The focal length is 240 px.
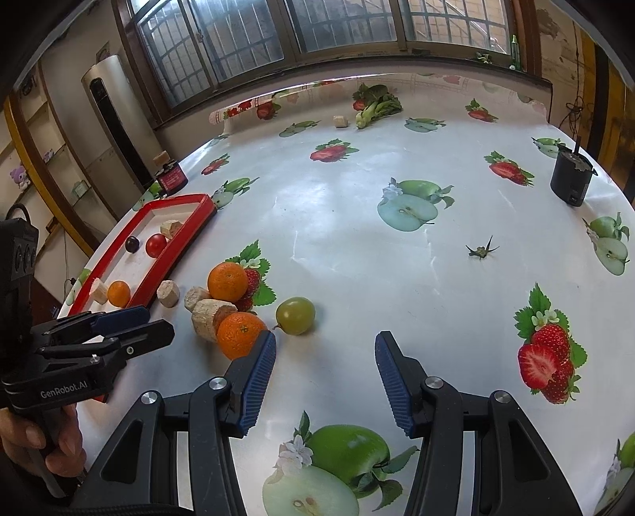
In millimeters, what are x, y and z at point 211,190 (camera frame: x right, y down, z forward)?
(-190, -141, 366)

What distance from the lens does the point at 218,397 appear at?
0.070 meters

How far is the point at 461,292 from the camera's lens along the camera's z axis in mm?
161

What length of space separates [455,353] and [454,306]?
0.036m

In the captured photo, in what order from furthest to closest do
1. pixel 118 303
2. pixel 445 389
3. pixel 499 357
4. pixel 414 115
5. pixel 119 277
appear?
pixel 414 115 > pixel 119 277 > pixel 118 303 > pixel 499 357 > pixel 445 389

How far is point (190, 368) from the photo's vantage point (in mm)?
170

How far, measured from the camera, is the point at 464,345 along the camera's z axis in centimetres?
13.8

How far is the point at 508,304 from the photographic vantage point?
0.472 feet

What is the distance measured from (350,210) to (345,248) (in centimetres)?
5.3

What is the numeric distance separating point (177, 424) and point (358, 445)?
10.2cm

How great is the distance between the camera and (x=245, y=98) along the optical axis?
1190 millimetres

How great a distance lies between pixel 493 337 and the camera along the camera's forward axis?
0.439 feet

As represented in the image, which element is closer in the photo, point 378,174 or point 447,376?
point 447,376

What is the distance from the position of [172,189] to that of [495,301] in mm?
547

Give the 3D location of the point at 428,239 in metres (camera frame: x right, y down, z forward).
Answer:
(0.092, -0.030, 0.199)

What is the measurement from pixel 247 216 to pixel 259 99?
39.7 cm

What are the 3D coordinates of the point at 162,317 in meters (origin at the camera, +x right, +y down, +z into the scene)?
(-0.168, 0.046, 0.212)

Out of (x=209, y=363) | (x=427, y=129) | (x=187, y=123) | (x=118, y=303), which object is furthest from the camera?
(x=187, y=123)

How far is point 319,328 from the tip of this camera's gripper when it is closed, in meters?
0.042

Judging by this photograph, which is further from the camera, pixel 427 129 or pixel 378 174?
pixel 427 129

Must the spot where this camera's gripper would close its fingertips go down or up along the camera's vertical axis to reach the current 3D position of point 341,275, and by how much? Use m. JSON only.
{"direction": "up", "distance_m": 0.035}

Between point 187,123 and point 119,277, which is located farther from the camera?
point 187,123

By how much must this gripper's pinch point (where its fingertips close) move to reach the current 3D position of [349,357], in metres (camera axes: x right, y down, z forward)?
(0.015, 0.019, 0.024)

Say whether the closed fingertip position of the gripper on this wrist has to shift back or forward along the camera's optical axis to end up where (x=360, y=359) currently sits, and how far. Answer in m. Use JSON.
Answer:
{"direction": "forward", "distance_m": 0.022}

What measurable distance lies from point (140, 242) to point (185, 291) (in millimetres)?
207

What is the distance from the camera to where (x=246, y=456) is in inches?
4.78

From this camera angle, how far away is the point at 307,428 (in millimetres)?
129
